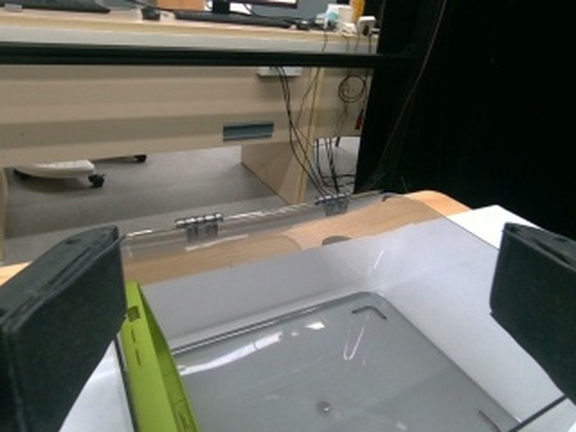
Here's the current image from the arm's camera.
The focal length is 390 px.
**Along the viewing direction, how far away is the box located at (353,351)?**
about 29.2cm

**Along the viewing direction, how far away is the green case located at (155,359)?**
about 15.4cm

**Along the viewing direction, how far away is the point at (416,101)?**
about 141.0cm

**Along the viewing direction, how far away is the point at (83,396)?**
about 23.0cm

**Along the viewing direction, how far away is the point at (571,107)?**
about 117.2cm

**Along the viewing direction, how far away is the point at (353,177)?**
about 212.9cm

